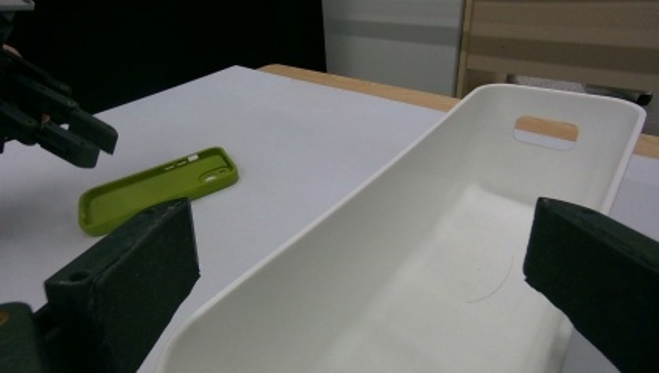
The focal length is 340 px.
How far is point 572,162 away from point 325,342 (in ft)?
0.708

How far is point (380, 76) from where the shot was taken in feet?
5.567

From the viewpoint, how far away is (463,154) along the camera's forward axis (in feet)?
0.871

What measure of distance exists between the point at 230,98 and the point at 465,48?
3.860ft

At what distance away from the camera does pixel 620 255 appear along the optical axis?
6.6 centimetres

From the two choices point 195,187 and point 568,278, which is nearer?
point 568,278

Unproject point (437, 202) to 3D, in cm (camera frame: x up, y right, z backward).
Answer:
(-1.3, 8.1, -25.2)

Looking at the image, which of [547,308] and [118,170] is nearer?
[547,308]

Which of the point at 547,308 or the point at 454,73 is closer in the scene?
the point at 547,308

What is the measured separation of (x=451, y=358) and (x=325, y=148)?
262 mm

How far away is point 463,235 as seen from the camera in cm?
25.6

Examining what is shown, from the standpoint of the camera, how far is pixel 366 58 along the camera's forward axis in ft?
5.552

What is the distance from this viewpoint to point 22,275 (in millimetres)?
273

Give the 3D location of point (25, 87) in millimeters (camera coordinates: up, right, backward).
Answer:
(80, -248, -274)

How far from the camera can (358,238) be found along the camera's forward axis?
177 millimetres

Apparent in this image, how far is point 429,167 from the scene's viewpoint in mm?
220

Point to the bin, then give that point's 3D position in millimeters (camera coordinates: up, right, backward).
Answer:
[435,233], at (-37, 82, -258)

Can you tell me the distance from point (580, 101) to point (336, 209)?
19.1cm
